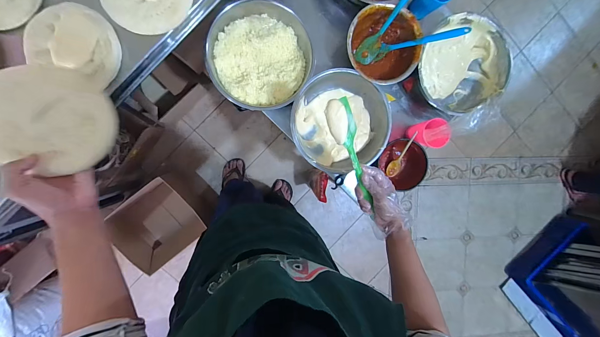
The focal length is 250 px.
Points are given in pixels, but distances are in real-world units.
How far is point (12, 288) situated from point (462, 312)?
213.9cm

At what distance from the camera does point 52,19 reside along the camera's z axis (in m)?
0.414

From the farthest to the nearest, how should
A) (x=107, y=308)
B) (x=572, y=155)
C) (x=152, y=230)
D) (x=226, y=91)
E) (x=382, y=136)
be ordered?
1. (x=572, y=155)
2. (x=152, y=230)
3. (x=382, y=136)
4. (x=226, y=91)
5. (x=107, y=308)

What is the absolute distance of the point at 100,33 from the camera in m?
0.416

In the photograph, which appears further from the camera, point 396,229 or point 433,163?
point 433,163

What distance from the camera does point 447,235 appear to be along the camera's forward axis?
1465 mm

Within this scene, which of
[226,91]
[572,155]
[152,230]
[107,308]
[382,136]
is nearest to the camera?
[107,308]

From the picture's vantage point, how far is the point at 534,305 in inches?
60.57

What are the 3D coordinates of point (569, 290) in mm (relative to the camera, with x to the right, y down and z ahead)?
(1490, 677, 1401)

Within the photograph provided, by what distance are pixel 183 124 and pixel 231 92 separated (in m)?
0.674

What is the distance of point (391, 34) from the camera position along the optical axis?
0.699 metres

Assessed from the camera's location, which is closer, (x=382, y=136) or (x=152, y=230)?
(x=382, y=136)

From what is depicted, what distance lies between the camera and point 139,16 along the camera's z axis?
0.429 m

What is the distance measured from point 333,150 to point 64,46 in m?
0.585

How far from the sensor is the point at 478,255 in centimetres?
152.1

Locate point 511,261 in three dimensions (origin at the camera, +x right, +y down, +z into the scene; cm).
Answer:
(130.1, 57.0, 155.5)

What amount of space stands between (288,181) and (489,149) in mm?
1155

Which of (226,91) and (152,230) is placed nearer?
(226,91)

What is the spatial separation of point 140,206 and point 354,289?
1.199 metres

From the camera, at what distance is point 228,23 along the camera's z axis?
0.646 m

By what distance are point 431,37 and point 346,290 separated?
646mm

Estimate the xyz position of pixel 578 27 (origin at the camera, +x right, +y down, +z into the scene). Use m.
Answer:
(1.620, -0.820, 1.473)

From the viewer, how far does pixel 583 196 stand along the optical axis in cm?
154.4
